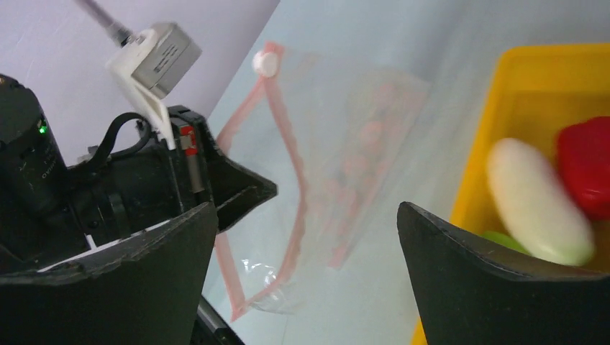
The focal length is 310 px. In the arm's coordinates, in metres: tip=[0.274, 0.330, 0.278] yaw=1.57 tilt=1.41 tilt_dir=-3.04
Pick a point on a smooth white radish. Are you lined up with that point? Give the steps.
Smooth white radish: pixel (545, 222)
Where the gripper would land if it went straight down: (431, 282)
Offset right in the image ~ 0.114 m
Offset up in the image ~ 0.032 m
Image right, in the arm's axes = (cos(yaw), sin(yaw)) = (cos(1.57), sin(1.57)) = (0.001, 1.000)
Image up, in the arm's axes = (-sin(yaw), cos(yaw)) = (-1.000, 0.001)
Move = offset right * image right + offset up * image up = 0.114 * (0.001, 1.000) + 0.032 * (-1.000, 0.001) = (-0.032, 0.114) m
Goal = tip + move = (0.274, 0.330) + (-0.032, 0.114) = (0.242, 0.444) m
Distance to move = sqrt((-0.032)**2 + 0.114**2) = 0.118 m
Lined up (within 0.02 m)? 0.118 >= 0.02, so no
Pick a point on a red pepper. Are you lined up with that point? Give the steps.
Red pepper: pixel (583, 139)
Where the gripper would land if it went straight down: (431, 282)
Offset right in the image ~ 0.163 m
Offset up in the image ~ 0.100 m
Image right, in the arm's axes = (cos(yaw), sin(yaw)) = (cos(1.57), sin(1.57)) = (0.001, 1.000)
Image up, in the arm's axes = (-sin(yaw), cos(yaw)) = (-1.000, 0.001)
Move = offset right * image right + offset up * image up = 0.163 * (0.001, 1.000) + 0.100 * (-1.000, 0.001) = (-0.100, 0.163) m
Goal = tip + move = (0.274, 0.330) + (-0.100, 0.163) = (0.174, 0.493) m
Distance to move = sqrt((-0.100)**2 + 0.163**2) = 0.191 m
Lined up (within 0.02 m)? 0.191 >= 0.02, so no
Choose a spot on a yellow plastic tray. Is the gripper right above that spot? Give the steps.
Yellow plastic tray: pixel (549, 93)
Where the gripper would land if it went straight down: (431, 282)
Offset right in the image ~ 0.167 m
Offset up in the image ~ 0.187 m
Image right, in the arm's axes = (cos(yaw), sin(yaw)) = (cos(1.57), sin(1.57)) = (0.001, 1.000)
Image up, in the arm's axes = (-sin(yaw), cos(yaw)) = (-1.000, 0.001)
Move = offset right * image right + offset up * image up = 0.167 * (0.001, 1.000) + 0.187 * (-1.000, 0.001) = (-0.187, 0.167) m
Goal = tip + move = (0.274, 0.330) + (-0.187, 0.167) = (0.087, 0.497) m
Distance to move = sqrt((-0.187)**2 + 0.167**2) = 0.251 m
Lined up (within 0.02 m)? 0.251 >= 0.02, so no
